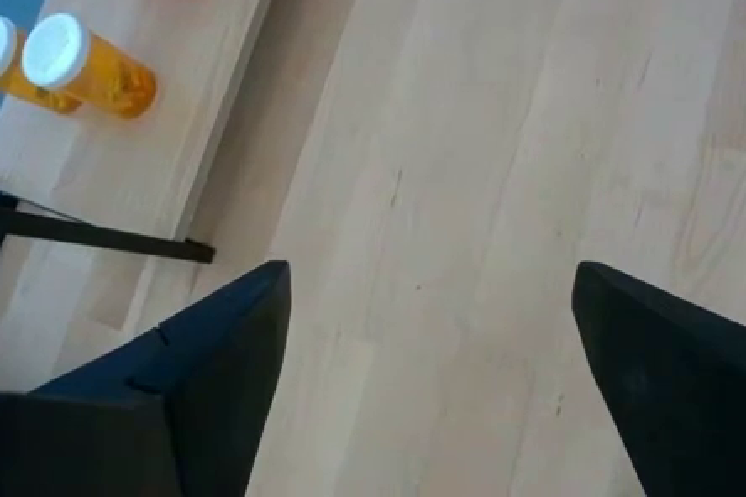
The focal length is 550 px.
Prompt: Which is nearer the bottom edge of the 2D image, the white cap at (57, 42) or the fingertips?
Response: The fingertips are nearer the bottom of the 2D image than the white cap at (57, 42).

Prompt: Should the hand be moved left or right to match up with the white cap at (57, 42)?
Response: Left!

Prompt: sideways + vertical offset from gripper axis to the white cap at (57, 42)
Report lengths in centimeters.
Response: It's 19.7cm left and 3.5cm up in the gripper's frame.

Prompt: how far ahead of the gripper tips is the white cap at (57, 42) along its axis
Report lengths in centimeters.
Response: It's 22.6cm.

